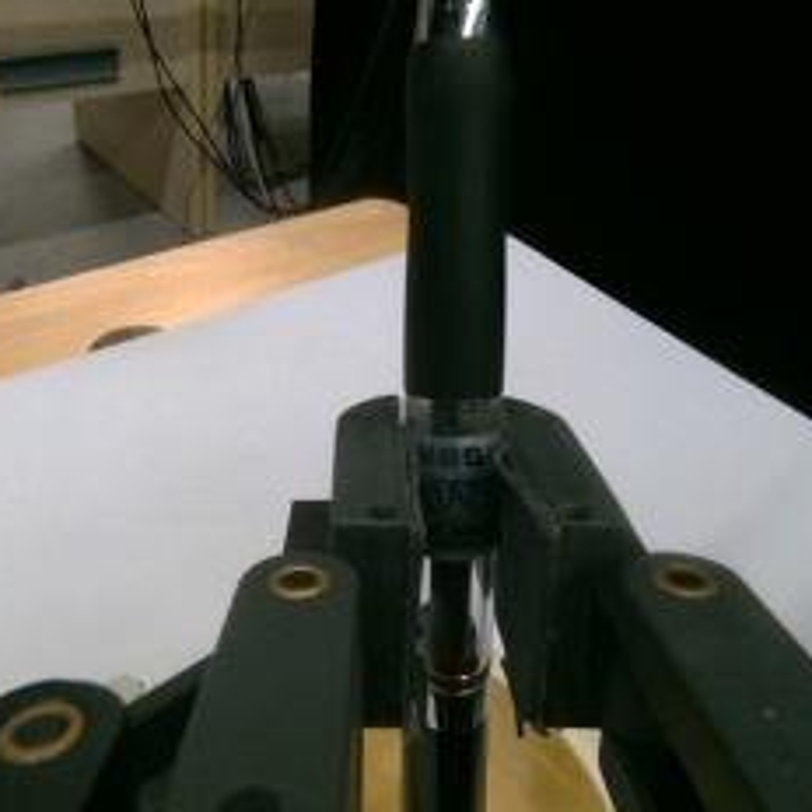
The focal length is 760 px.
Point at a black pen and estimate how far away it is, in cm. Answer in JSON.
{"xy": [460, 96], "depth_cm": 8.1}
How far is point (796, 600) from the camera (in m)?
0.303
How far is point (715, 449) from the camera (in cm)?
36.9
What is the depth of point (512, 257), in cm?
48.9
